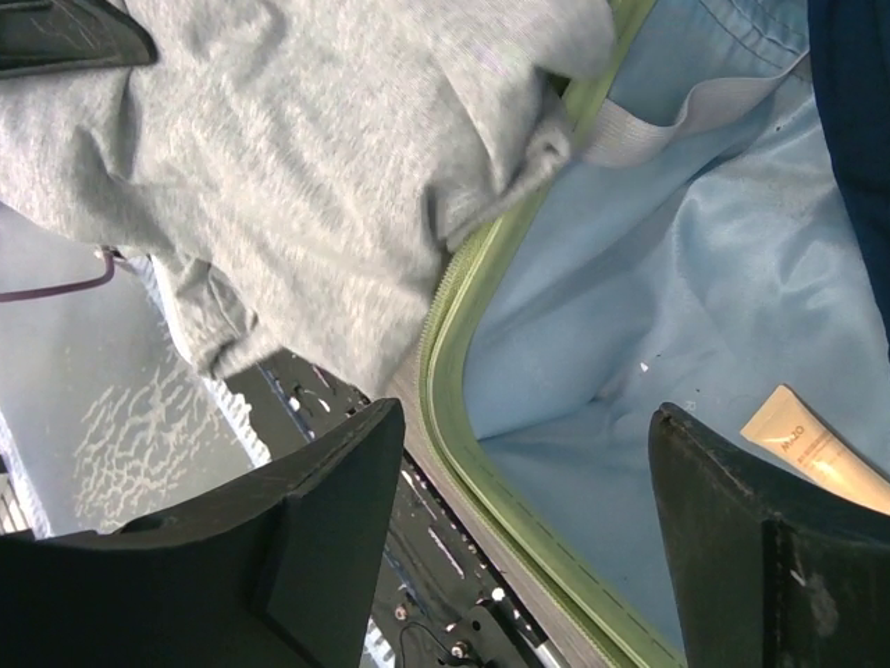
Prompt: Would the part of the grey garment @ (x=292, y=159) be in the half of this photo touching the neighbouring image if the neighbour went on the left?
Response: yes

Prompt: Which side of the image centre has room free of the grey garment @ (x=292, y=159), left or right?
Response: right

